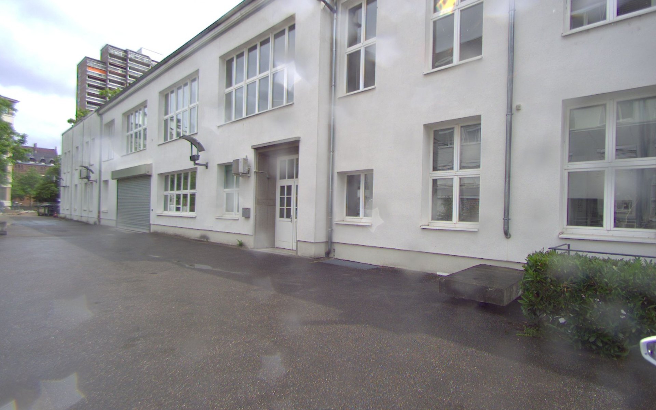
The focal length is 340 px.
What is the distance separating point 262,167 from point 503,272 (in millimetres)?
8411

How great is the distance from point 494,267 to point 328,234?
476 cm

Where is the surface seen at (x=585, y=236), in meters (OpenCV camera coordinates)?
(4.50, 0.50, 5.94)

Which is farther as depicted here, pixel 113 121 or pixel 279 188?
pixel 113 121

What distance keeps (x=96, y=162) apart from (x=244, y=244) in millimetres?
21112

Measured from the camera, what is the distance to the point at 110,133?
990 inches

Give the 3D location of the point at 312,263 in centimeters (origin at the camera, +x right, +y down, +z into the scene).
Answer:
(-52, 160, 999)

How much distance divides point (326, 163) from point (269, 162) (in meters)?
2.98

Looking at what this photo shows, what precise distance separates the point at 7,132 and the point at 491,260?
5891cm

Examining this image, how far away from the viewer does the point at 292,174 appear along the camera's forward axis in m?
11.8

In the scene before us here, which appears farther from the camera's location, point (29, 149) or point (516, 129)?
point (29, 149)

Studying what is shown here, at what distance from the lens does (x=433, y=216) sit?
8.77 meters

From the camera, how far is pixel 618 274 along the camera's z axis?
345 centimetres

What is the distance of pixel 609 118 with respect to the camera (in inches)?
239

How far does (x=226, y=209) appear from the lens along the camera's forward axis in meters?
14.2

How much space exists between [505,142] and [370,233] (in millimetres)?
3908

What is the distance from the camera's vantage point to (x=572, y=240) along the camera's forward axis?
608 centimetres

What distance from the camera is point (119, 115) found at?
2281 cm

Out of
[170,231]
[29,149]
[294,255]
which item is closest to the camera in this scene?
[294,255]

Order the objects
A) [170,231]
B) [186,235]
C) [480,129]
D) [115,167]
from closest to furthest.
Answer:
1. [480,129]
2. [186,235]
3. [170,231]
4. [115,167]

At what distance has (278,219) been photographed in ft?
40.4

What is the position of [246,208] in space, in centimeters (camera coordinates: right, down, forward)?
(-301, 4, 1201)

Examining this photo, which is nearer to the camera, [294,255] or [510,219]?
[510,219]
